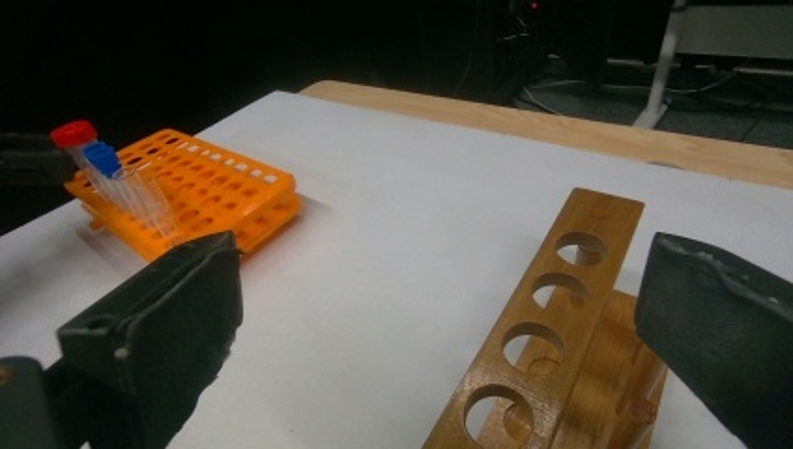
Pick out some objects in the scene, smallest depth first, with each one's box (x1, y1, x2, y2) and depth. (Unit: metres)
wooden test tube rack: [425, 189, 666, 449], 0.147 m
clear test tube: [84, 142, 176, 243], 0.286 m
clear test tube: [50, 120, 114, 202], 0.302 m
orange test tube rack: [65, 129, 301, 262], 0.367 m

